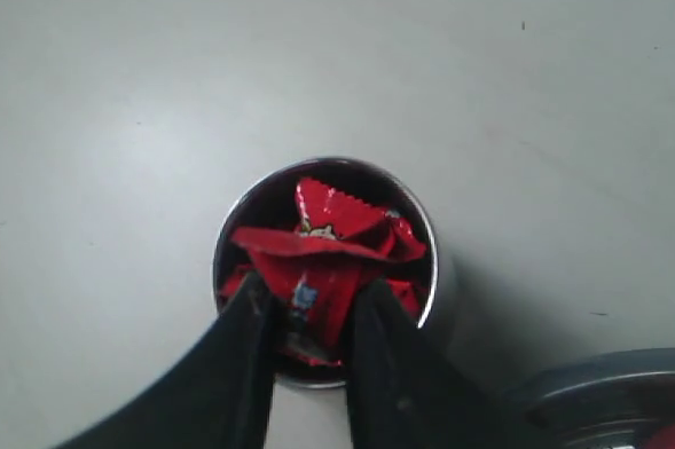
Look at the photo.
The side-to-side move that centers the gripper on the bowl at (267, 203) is 0.015 meters left.
